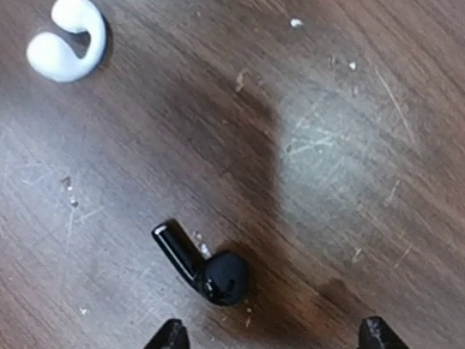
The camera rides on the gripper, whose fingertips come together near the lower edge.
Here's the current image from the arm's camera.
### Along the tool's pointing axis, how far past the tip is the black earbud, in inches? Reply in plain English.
Around 0.9 inches forward.

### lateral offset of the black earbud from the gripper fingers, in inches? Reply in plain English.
0.6 inches left to line up with the black earbud.

